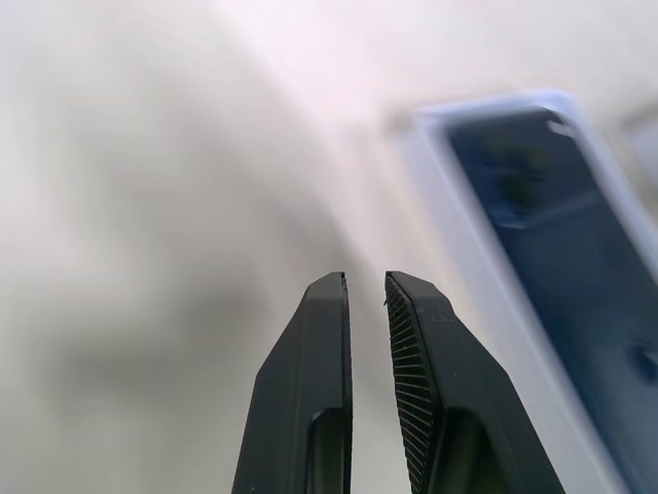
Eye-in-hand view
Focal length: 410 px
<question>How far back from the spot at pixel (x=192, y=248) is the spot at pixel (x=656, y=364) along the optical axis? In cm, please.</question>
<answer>~3.2 cm</answer>
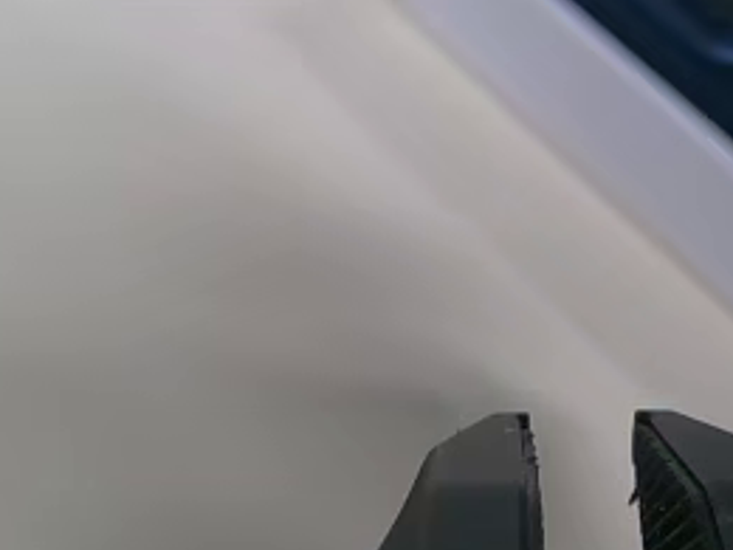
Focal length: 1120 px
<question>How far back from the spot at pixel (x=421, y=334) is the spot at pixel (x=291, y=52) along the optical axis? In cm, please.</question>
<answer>~2.1 cm</answer>
